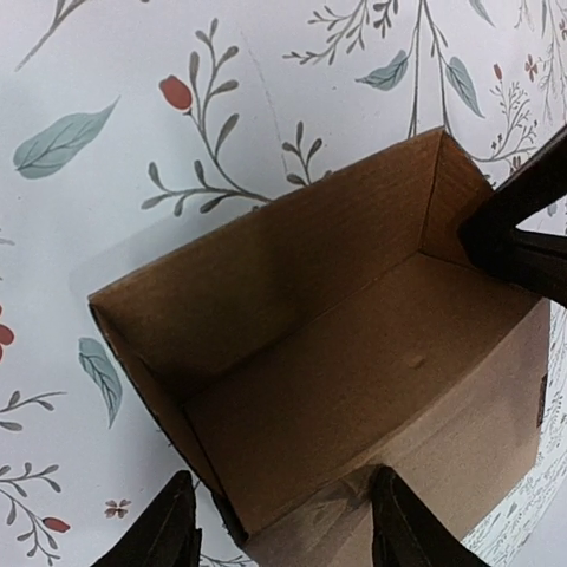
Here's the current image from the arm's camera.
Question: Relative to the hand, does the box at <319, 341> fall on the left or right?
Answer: Right

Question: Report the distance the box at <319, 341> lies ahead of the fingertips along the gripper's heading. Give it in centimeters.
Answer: Roughly 4.0 cm

